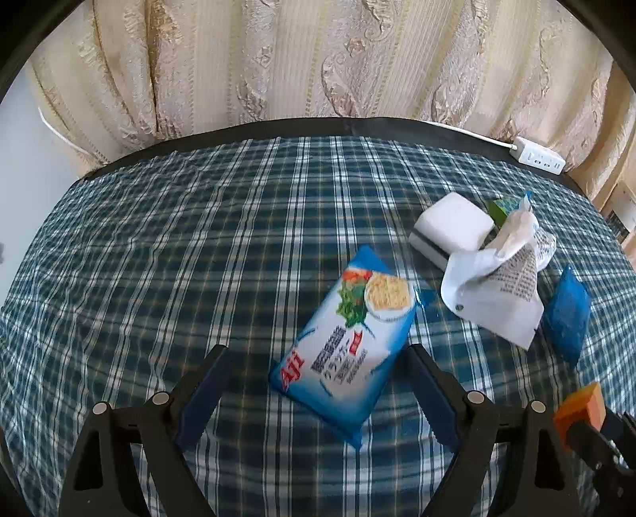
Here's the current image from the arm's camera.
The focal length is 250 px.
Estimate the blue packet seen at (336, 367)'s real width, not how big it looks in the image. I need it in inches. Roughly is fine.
2 inches, roughly.
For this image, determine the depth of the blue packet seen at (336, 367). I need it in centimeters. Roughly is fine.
Roughly 10 centimeters.
